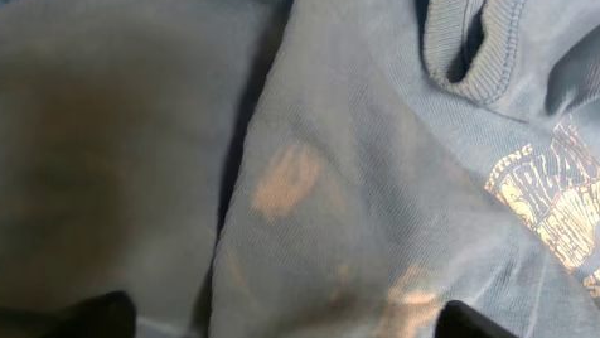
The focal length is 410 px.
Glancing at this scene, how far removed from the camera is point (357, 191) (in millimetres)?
108

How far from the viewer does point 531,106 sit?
13.3 centimetres

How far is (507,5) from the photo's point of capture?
0.396 ft

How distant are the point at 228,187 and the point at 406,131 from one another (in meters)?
0.052

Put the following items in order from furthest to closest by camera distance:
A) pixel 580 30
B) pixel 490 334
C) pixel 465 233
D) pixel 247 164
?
pixel 580 30, pixel 465 233, pixel 247 164, pixel 490 334

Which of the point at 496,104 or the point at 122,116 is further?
the point at 496,104

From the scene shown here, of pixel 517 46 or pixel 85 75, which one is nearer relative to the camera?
pixel 85 75

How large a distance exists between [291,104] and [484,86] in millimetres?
59

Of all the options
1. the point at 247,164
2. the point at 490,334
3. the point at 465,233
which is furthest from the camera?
the point at 465,233

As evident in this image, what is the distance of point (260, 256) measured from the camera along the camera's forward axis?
104mm

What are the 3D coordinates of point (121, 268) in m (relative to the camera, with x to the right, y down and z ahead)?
(-0.041, 0.023, 0.093)

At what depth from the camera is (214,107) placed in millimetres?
99

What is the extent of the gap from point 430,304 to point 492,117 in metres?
0.062

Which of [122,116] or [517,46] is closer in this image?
[122,116]

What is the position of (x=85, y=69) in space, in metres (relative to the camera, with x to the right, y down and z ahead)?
(-0.046, -0.021, 0.086)

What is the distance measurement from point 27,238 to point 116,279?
2.1cm

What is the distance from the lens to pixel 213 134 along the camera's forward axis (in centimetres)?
10.0

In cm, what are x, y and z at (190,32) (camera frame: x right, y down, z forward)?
(-2.5, -3.2, 9.5)

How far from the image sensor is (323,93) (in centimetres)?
10.2

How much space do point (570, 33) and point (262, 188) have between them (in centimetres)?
12.1

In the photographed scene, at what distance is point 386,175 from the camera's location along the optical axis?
0.111 m

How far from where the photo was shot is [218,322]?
10.1 cm

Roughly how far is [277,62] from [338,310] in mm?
65
